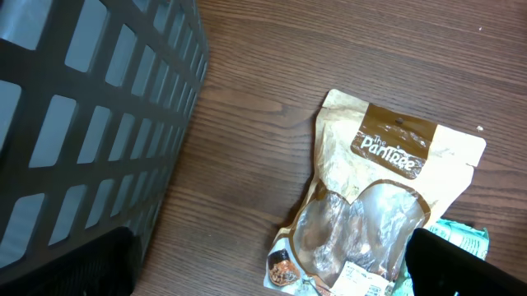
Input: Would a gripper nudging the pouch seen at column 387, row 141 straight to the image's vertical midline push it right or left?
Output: Left
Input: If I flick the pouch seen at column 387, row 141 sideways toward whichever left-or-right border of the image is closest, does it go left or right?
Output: Right
